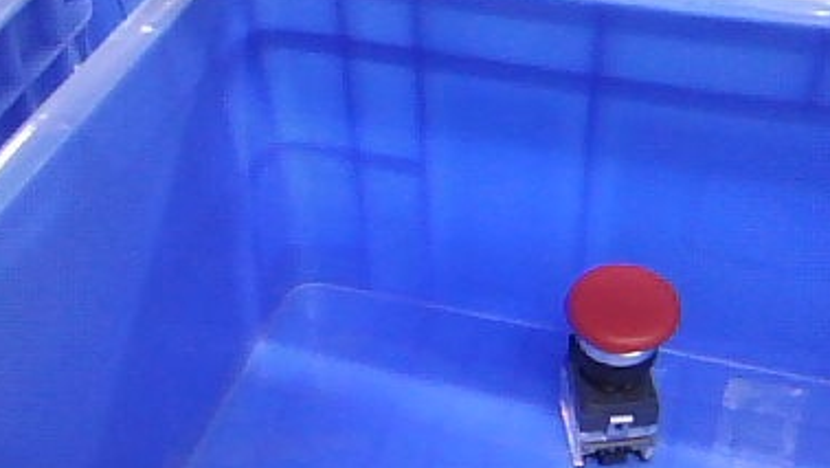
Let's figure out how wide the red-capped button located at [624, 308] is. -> About 1.4 in.
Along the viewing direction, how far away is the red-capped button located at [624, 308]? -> Its depth is about 13.8 in.
